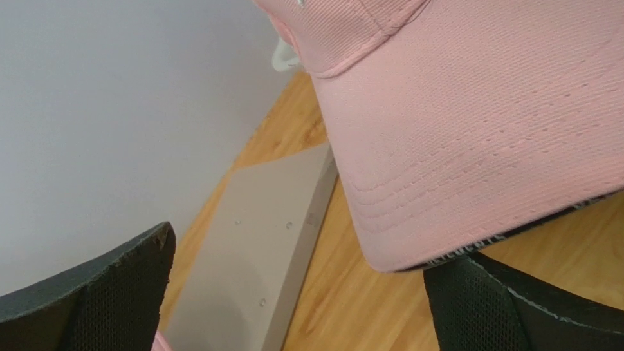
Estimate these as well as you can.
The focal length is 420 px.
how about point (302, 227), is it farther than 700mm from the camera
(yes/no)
No.

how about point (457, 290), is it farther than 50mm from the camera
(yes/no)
Yes.

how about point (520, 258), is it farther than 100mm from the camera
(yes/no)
Yes.

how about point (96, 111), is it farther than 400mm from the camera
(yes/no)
Yes.

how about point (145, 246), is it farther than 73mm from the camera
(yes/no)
Yes.

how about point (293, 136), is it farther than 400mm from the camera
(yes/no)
Yes.

